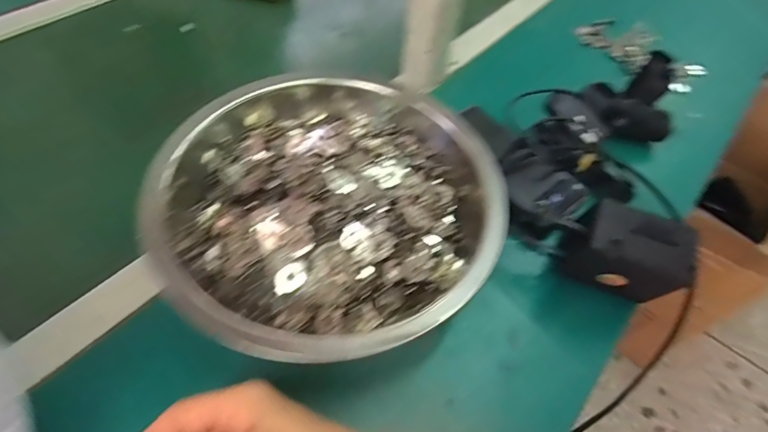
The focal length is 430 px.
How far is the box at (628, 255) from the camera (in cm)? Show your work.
Opposite edges: (561, 238), (693, 279)
Physical size ≈ 11.1 cm
Apparent size = √((693 − 561)² + (279 − 238)²) = 138 px
Depth = focal length × physical size / apparent size = 430 × 11.1 / 138 = 34.6 cm
